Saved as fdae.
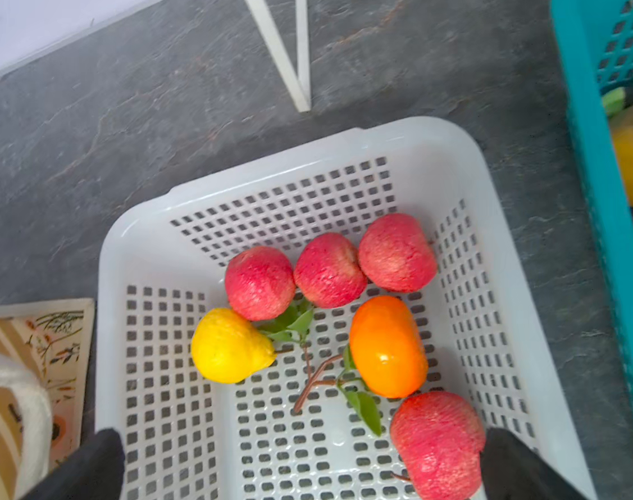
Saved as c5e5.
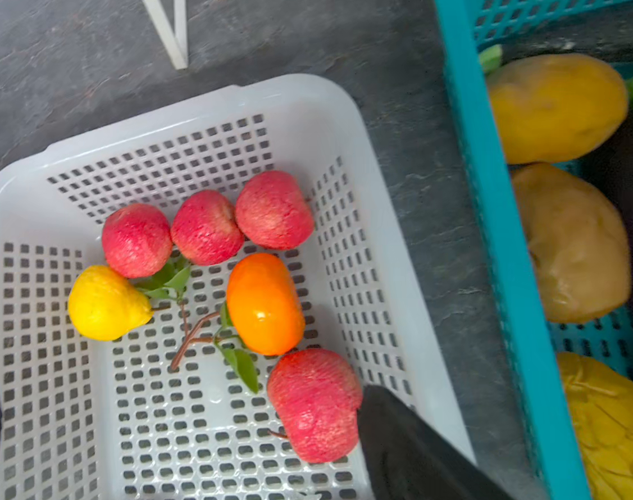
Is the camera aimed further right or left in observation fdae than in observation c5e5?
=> Left
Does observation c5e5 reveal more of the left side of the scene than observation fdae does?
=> No
